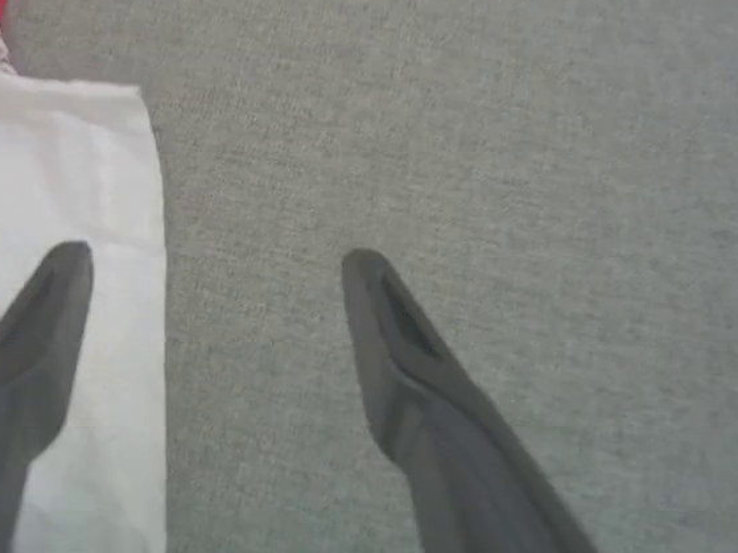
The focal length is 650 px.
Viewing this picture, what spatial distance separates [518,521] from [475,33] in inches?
6.30

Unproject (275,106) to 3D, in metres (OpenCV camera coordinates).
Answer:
(-0.025, -0.048, 0.181)

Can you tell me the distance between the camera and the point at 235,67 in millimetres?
182

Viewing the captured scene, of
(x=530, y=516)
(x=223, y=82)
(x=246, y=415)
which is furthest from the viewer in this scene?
(x=223, y=82)

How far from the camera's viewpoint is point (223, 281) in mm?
164

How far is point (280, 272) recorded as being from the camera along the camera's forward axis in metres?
0.166

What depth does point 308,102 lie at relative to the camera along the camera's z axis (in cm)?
18.3

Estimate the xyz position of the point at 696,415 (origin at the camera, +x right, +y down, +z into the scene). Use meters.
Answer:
(0.073, 0.031, 0.176)

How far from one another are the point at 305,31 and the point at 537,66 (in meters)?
0.068

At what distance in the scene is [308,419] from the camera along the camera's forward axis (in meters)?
0.157

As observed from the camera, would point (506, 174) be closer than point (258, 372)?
No

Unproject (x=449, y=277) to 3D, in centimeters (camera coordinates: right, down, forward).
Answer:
(1.9, 0.0, 17.3)

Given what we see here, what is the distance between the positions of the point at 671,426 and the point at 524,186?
0.212ft

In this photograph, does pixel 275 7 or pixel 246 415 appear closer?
pixel 246 415

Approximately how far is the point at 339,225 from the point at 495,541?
0.350ft

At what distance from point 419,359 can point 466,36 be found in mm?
139

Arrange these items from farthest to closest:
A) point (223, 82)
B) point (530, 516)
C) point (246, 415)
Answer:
point (223, 82) → point (246, 415) → point (530, 516)

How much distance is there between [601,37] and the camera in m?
0.210

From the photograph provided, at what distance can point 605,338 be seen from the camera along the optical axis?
0.581 ft

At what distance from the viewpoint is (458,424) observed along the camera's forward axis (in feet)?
0.278

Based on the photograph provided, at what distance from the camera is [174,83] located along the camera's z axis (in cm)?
17.7

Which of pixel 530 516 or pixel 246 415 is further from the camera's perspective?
pixel 246 415

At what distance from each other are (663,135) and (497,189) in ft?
0.171
